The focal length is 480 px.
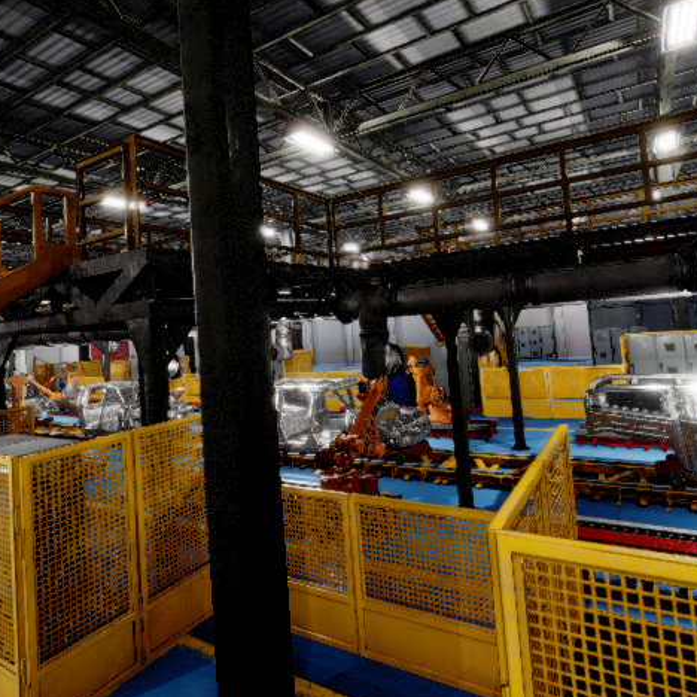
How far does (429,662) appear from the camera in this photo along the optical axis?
4.48m

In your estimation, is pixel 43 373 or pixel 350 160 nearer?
pixel 350 160

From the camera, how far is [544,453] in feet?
9.76

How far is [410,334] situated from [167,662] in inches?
1264

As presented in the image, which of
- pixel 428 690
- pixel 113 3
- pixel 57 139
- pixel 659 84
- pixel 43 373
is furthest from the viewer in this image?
pixel 43 373

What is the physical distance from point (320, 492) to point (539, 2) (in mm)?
9862

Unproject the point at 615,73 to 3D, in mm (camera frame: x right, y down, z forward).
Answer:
(7000, -7205, 11633)

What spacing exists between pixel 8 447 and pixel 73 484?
745mm

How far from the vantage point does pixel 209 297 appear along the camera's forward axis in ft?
12.1

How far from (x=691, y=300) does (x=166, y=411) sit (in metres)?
21.0

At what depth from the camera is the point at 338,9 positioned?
8.41 metres

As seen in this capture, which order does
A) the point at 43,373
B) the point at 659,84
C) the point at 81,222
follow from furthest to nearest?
1. the point at 43,373
2. the point at 659,84
3. the point at 81,222

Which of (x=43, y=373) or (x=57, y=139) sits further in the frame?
(x=43, y=373)

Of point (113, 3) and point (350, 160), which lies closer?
point (113, 3)

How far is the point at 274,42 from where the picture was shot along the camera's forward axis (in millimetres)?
9308

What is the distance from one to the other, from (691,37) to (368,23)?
19.2 feet

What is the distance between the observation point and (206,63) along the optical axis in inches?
139

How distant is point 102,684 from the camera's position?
4.70 m

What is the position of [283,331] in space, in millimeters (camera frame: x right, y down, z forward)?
(-2008, -604, 14943)

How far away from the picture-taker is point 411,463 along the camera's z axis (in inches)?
390

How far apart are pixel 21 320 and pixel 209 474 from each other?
16.2 ft

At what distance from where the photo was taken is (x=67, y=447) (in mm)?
4393

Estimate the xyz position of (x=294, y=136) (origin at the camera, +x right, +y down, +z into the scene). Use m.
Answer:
(-1.28, -5.06, 10.86)
